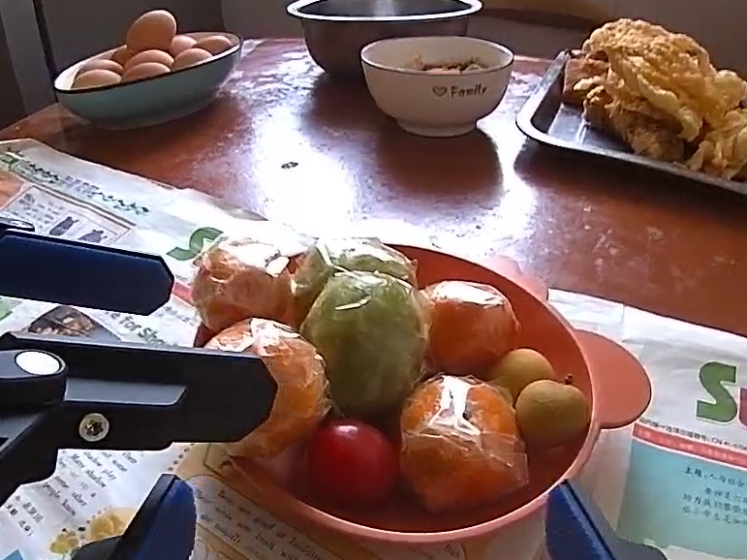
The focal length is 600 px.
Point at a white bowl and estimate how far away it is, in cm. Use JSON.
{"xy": [433, 82], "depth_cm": 37.3}
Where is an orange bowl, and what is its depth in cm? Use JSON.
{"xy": [572, 417], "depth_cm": 18.0}
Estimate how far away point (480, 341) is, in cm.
21.0
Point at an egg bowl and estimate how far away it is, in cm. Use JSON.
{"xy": [147, 73], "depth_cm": 45.0}
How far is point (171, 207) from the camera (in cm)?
34.2
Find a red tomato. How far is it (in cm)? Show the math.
Location: (353, 458)
Opposite edges: (303, 465), (397, 465)
Size in the image = 397 - 303 = 94 px
True size ~ 2.9 cm
Depth = focal length * true size / size in the image = 600 * 2.9 / 94 = 18.5 cm
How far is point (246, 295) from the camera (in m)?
0.203
